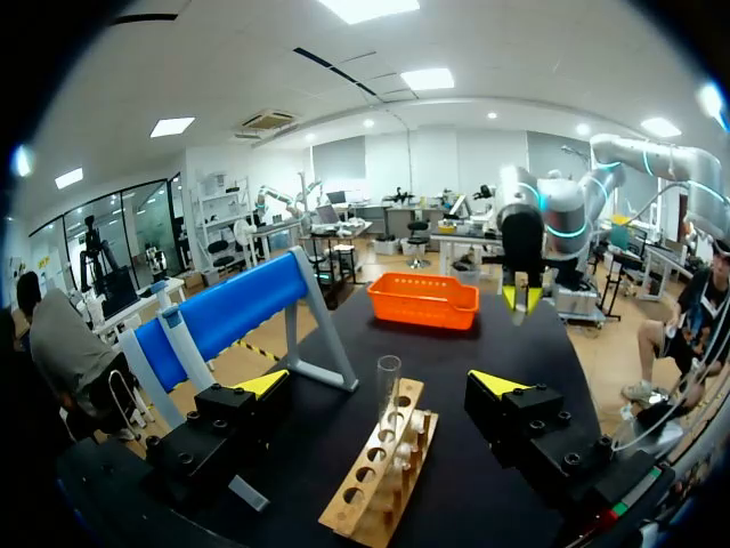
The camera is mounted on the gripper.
The test tube near (388, 394) and the spot at (410, 308) differ in depth, and the closer of them is the test tube near (388, 394).
Between the spot at (226, 167) and the spot at (327, 281), the object deeper in the scene is the spot at (226, 167).
The spot at (193, 199) sits 10.9 feet from the camera.
The picture puts the spot at (421, 129) at a depth of 14.5 feet.
When the spot at (280, 351) and the spot at (201, 336) are compared by distance to the camera, the closer is the spot at (201, 336).
The estimated distance from the spot at (410, 308) to the test tube near (388, 394) is 1.4 feet.
The segment joining the spot at (193, 199) and the spot at (280, 351) has a length of 12.2 feet.
